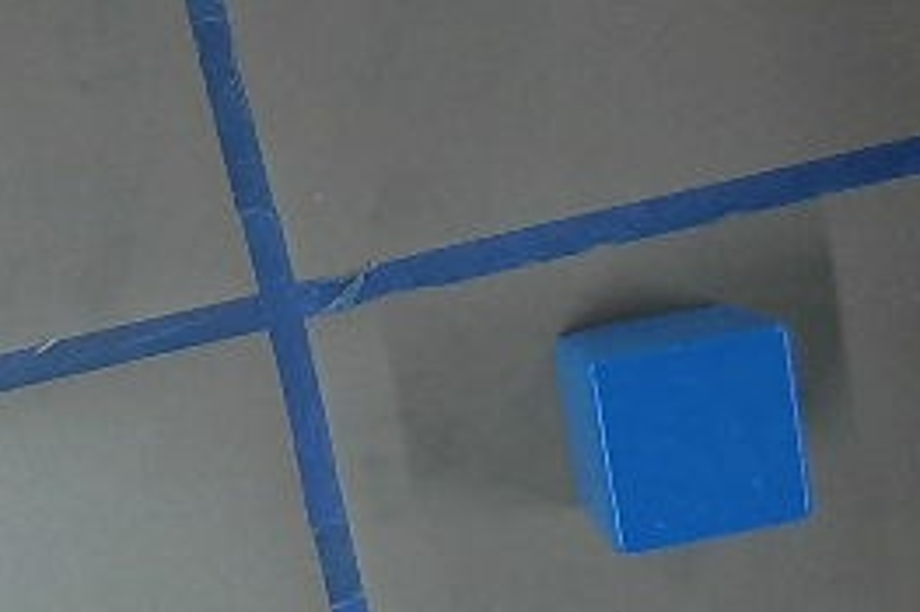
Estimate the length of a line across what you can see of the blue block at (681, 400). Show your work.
Actual span ≈ 5.5 cm
Endpoints: (668, 317), (704, 535)
Span in pixels = √((704 − 668)² + (535 − 317)²) = 221 px
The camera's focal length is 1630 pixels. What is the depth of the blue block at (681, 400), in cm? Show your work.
Depth = focal length × actual span ÷ span in pixels = 1630 × 5.5 ÷ 221 = 40.6 cm
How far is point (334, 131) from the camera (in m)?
0.43
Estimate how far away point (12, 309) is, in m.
0.44
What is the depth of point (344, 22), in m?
0.42
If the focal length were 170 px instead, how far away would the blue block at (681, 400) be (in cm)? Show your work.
Depth = focal length × actual span ÷ span in pixels = 170 × 5.5 ÷ 221 = 4.2 cm
